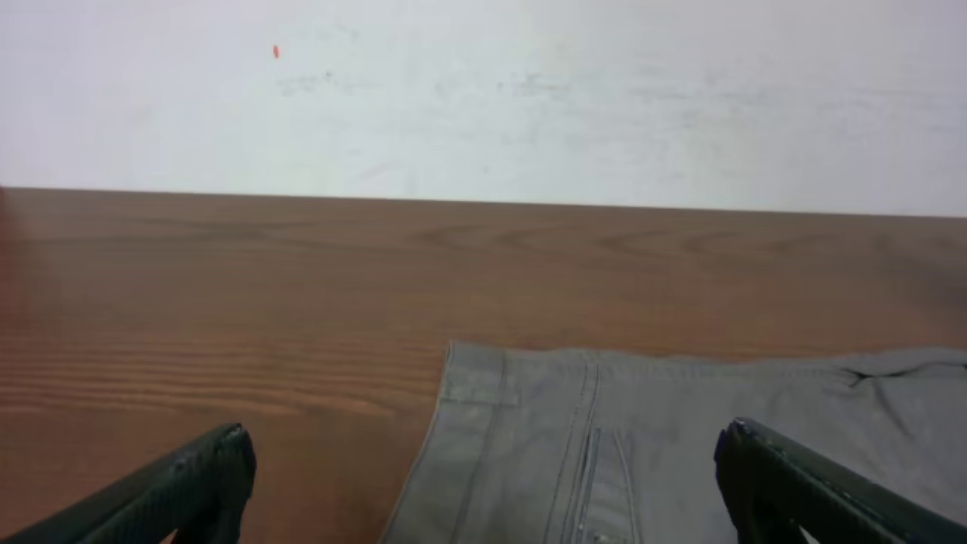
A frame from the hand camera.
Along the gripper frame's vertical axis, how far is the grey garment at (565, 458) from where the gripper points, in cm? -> down 15
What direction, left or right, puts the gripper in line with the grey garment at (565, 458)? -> right
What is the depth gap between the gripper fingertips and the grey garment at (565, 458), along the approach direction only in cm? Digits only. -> 14
